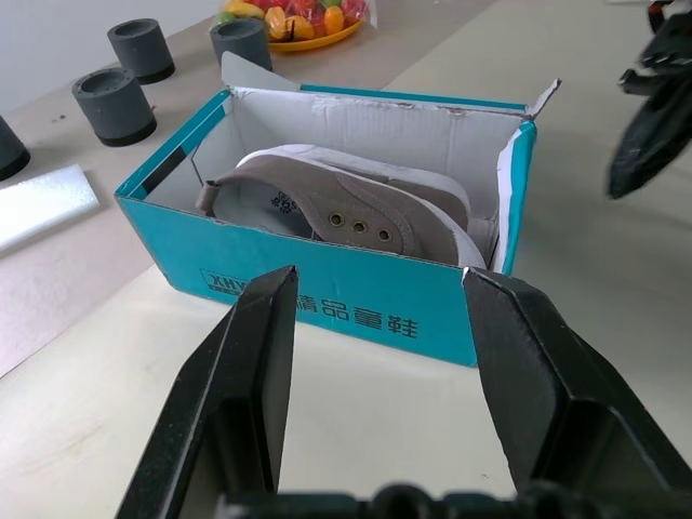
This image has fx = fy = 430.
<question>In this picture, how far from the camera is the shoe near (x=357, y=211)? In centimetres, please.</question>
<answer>about 22.5 cm</answer>
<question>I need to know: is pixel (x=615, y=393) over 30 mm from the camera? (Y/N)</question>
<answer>Y</answer>
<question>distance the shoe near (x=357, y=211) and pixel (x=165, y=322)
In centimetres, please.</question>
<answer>about 15.8 cm</answer>
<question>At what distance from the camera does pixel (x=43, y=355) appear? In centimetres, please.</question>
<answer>about 28.1 cm</answer>
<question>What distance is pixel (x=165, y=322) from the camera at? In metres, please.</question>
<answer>about 0.288 m</answer>
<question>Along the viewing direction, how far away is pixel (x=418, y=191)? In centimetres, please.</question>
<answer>about 24.7 cm</answer>
